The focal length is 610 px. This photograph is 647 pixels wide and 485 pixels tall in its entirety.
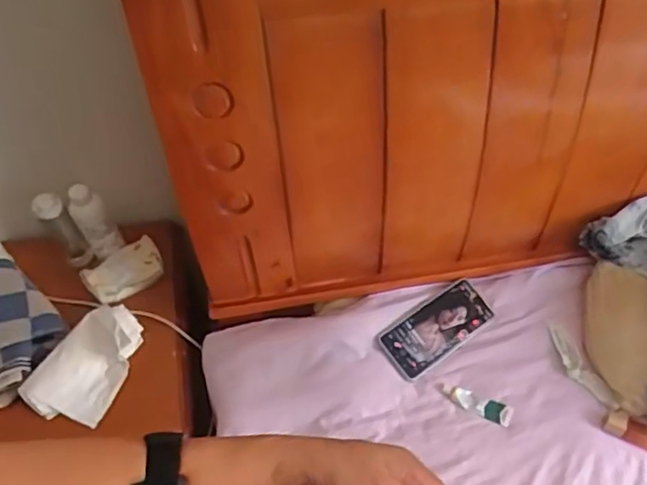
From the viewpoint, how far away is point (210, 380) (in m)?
0.835

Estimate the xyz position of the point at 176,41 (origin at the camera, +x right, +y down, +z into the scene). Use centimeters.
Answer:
(-16.3, -22.5, 71.2)

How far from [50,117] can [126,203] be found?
205mm

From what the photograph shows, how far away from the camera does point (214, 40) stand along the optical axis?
772 millimetres

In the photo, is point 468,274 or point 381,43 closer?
point 381,43

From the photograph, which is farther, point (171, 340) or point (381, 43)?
point (171, 340)

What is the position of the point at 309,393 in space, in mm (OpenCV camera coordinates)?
(-18, 198, 794)

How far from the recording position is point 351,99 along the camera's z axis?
709 millimetres

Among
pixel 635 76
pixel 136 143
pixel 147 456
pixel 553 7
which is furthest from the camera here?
pixel 136 143

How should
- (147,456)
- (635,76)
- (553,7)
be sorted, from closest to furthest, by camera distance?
(147,456), (553,7), (635,76)

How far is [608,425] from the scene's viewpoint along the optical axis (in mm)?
760

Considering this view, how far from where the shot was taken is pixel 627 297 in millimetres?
821

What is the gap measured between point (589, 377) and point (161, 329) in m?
0.605

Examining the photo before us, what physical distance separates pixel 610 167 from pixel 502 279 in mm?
216

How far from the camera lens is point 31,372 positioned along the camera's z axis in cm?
84.3

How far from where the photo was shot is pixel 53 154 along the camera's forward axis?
96.7 centimetres

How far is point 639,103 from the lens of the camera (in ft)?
2.476

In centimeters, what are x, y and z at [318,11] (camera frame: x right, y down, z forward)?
(-0.4, -23.0, 62.2)

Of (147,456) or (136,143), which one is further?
(136,143)

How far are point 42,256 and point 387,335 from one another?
537 mm

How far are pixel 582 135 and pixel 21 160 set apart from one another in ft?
2.707

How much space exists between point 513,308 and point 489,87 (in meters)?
0.326

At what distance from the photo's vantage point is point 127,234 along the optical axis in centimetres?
98.4
